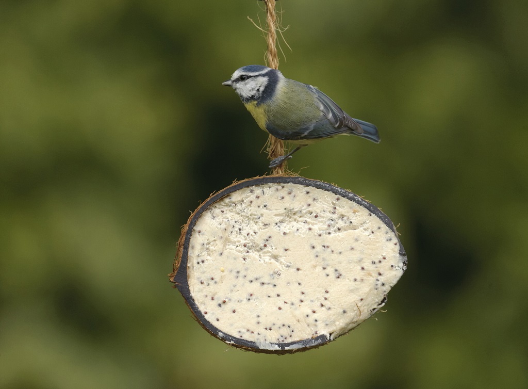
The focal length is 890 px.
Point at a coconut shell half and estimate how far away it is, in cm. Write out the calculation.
Pixel: (285, 263)
Endpoints: (170, 276), (404, 254)
Size in pixels = √((404 − 170)² + (276 − 254)²) = 235 px
True size ≈ 16.5 cm
Depth = focal length × true size / size in pixels = 890 × 16.5 / 235 = 62.5 cm
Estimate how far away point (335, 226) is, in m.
0.628
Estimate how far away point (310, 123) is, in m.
0.631
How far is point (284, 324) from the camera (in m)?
0.612
